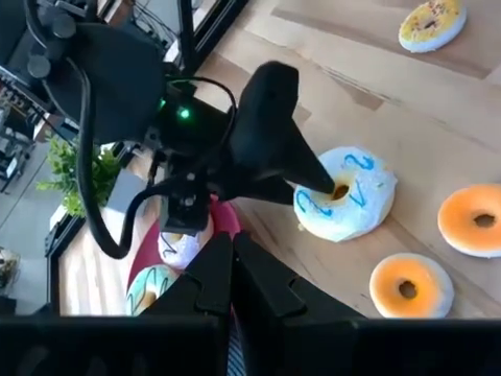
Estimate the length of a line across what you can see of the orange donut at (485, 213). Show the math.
Real size ≈ 4.8 cm
Edges: (486, 184), (486, 257)
Apparent size = 257 − 184 = 73 px
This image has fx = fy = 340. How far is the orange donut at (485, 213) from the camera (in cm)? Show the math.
Depth = focal length × real size ÷ apparent size = 340 × 4.8 ÷ 73 = 22.4 cm
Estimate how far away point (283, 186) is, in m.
0.317
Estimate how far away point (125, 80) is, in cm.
19.6
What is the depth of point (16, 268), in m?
3.969
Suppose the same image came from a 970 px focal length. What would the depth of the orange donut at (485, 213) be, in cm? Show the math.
Depth = focal length × real size ÷ apparent size = 970 × 4.8 ÷ 73 = 63.8 cm
